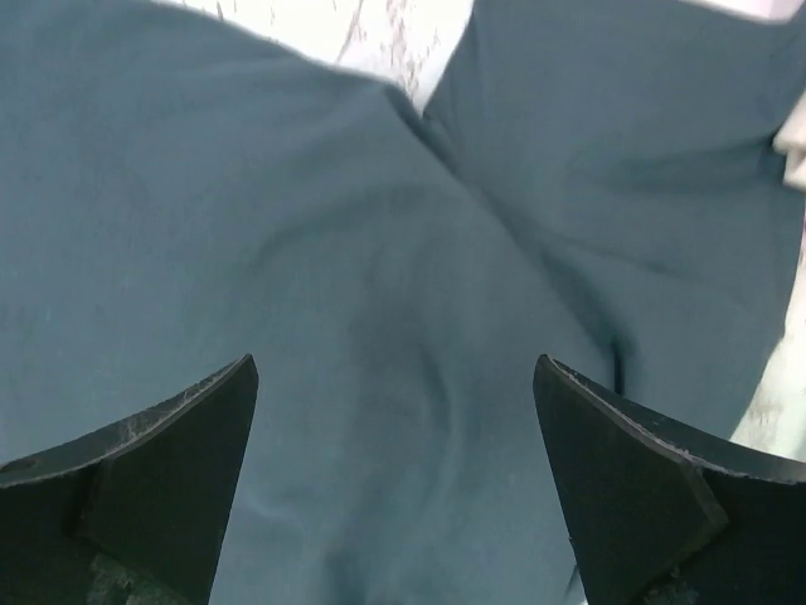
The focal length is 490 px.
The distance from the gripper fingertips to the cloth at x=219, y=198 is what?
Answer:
162 millimetres
